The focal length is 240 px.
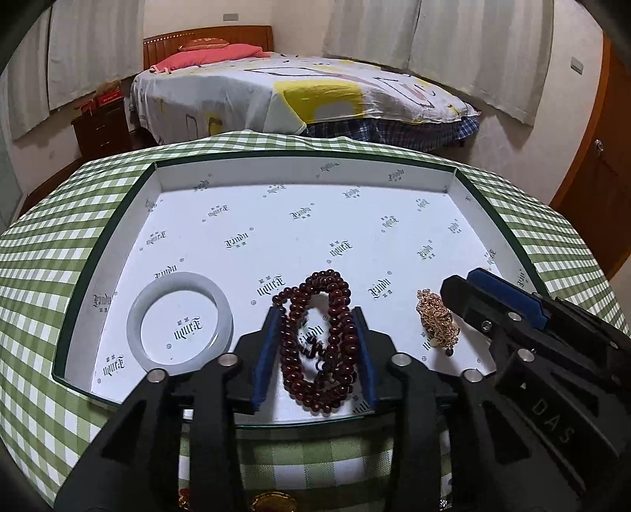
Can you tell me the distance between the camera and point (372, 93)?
0.45 m

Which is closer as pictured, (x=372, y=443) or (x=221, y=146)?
(x=372, y=443)

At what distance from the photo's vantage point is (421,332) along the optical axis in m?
0.13

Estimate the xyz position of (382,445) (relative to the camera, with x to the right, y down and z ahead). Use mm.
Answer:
(33, 96, 90)

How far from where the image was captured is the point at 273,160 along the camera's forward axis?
0.21 metres

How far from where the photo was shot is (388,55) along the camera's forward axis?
1.16m

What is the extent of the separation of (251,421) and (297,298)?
71 millimetres

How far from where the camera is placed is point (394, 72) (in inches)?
49.01

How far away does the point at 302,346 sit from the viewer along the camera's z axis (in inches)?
4.78

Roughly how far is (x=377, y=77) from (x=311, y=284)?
3.102 ft

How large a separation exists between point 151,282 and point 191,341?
1.86 inches

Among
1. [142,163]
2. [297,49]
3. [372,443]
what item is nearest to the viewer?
[372,443]

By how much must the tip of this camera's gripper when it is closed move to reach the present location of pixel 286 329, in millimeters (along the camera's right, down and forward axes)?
(-15, 3, -12)

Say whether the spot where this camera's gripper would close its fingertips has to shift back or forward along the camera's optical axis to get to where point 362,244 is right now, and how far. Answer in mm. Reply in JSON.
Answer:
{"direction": "forward", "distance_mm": 50}

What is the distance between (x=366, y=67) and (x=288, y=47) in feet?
3.96

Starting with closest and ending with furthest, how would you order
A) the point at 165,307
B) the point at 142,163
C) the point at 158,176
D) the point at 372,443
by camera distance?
1. the point at 372,443
2. the point at 165,307
3. the point at 158,176
4. the point at 142,163

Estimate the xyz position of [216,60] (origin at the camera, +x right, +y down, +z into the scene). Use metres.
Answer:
(-0.717, -1.398, 1.226)

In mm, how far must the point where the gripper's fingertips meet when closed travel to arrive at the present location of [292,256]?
51

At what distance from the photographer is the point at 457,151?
1308 mm

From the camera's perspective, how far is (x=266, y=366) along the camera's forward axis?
0.08 metres

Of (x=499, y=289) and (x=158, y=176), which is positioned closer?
(x=499, y=289)

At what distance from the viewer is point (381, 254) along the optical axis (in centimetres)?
17.5

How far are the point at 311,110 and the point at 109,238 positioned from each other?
380 mm

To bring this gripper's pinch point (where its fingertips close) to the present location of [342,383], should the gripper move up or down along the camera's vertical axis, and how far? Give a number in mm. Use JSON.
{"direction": "down", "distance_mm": 23}

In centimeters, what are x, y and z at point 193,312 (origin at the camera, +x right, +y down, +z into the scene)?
(-7.2, 3.5, 12.8)

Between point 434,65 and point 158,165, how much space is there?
5.365 feet

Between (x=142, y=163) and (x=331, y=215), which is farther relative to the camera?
(x=142, y=163)
